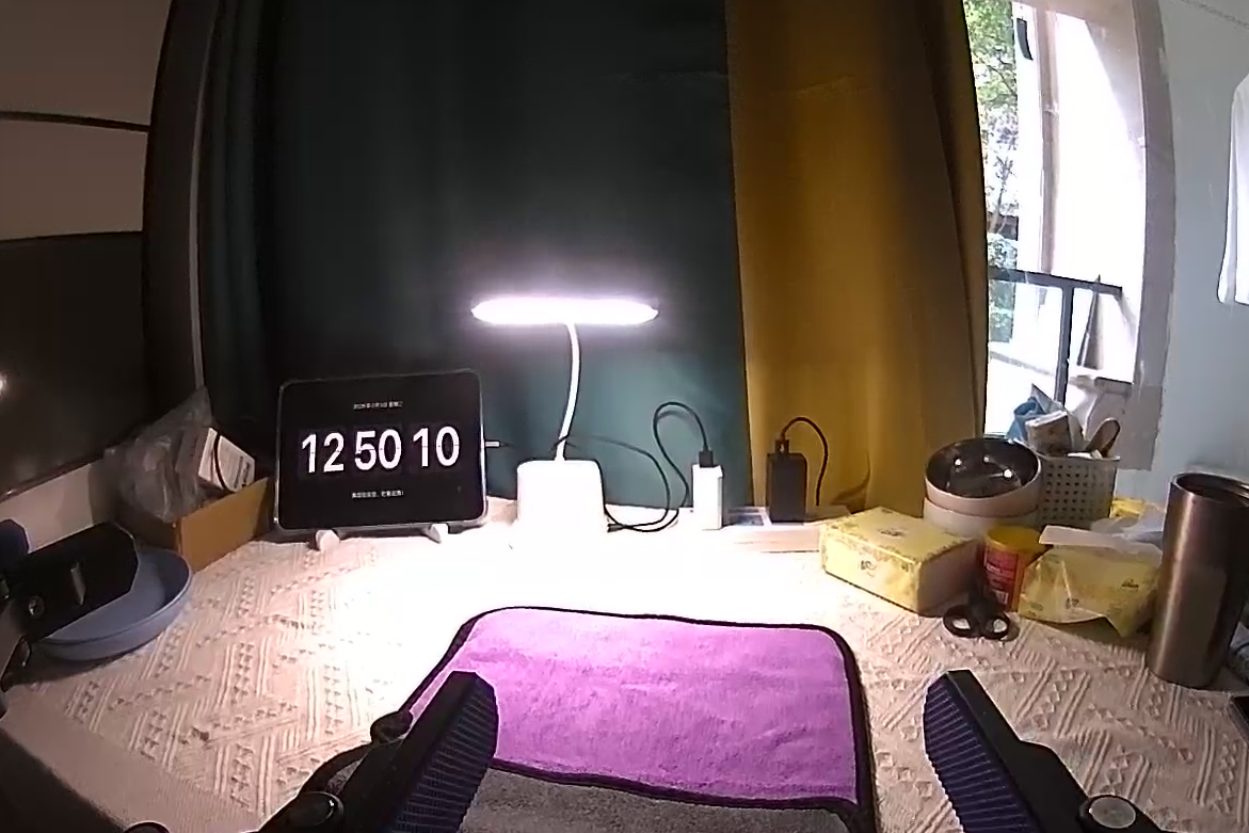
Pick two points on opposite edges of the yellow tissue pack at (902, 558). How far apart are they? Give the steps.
Real size ≈ 14.8 cm
Edges: (822, 524), (968, 587)
Size in pixels = √((968 - 822)² + (587 - 524)²) = 159 px
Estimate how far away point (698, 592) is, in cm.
58.9
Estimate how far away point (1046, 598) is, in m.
0.498
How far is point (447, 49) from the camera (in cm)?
58.1
